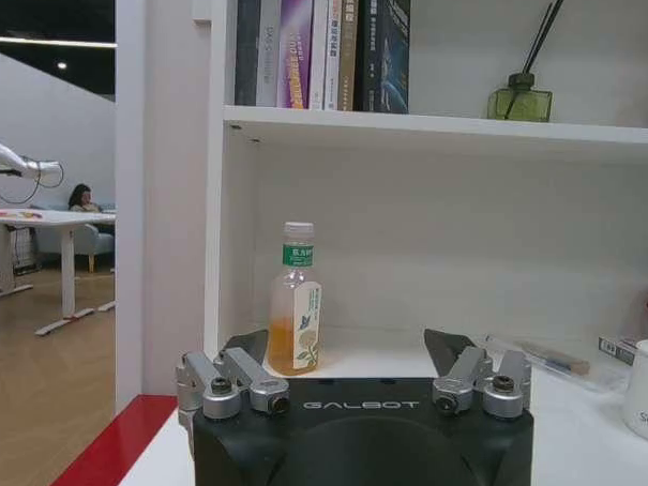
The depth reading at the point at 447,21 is 70.6cm.
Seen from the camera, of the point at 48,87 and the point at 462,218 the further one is the point at 48,87.
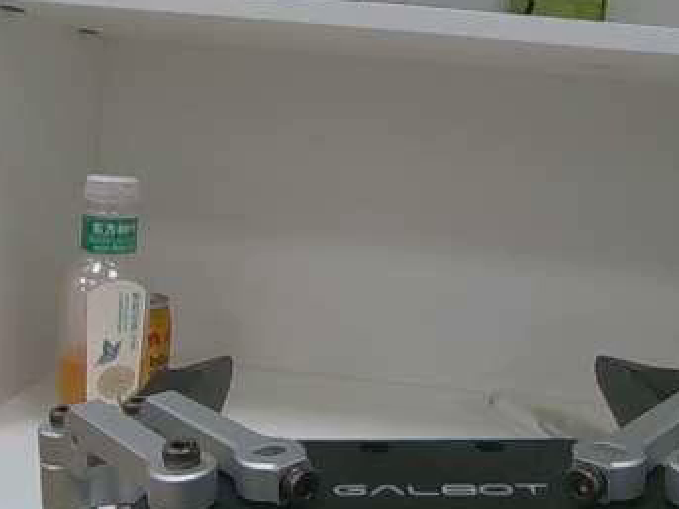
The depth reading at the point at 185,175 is 78.9cm.
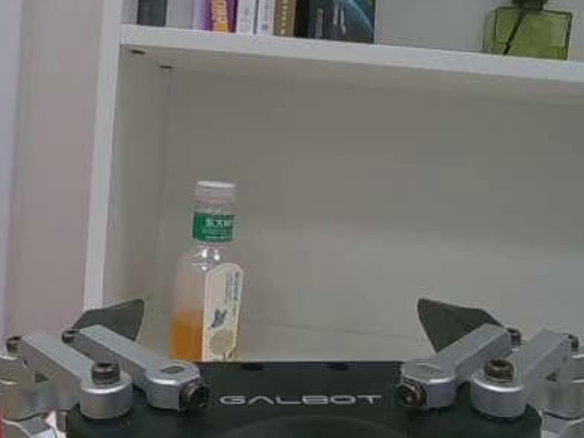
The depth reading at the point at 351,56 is 51.6cm.
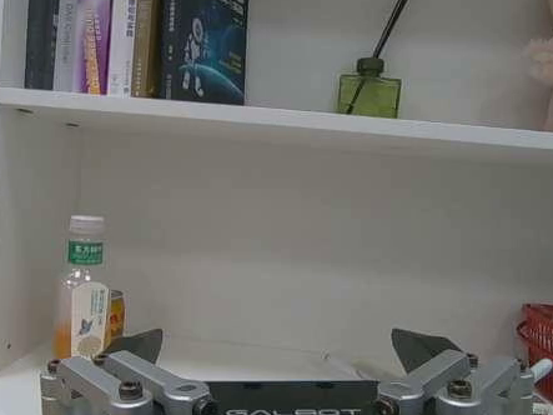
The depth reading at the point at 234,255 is 77.6cm.
